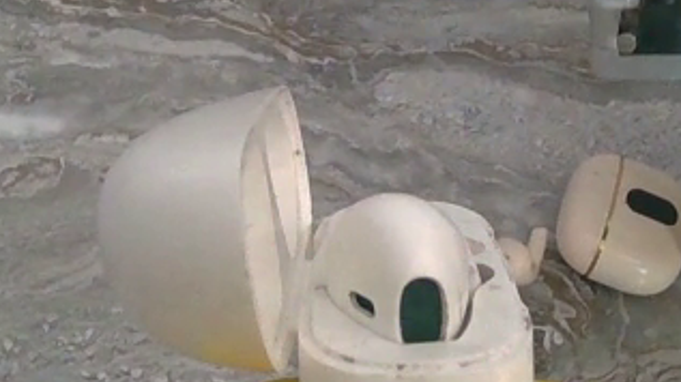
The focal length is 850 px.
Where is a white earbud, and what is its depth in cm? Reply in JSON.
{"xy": [394, 262], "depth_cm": 6.9}
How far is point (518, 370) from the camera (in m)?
0.067
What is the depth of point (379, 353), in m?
0.065
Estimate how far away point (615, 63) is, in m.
0.223
